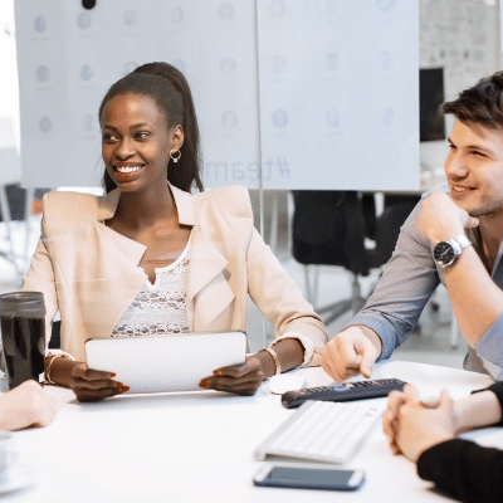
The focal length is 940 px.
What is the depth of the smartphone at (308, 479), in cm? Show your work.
Edges: (254, 475), (365, 480)
Actual span across the line of sight: about 14.8 cm
Span in the image = sqrt((365 - 254)^2 + (480 - 475)^2) = 111 px
Depth = focal length * actual span / span in the image = 940 * 14.8 / 111 = 125.3 cm
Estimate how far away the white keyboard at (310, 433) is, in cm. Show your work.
Edges: (254, 457), (381, 409)
Actual span across the line of sight: about 20.8 cm
Span in the image = sqrt((381 - 254)^2 + (457 - 409)^2) = 136 px
Depth = focal length * actual span / span in the image = 940 * 20.8 / 136 = 143.8 cm
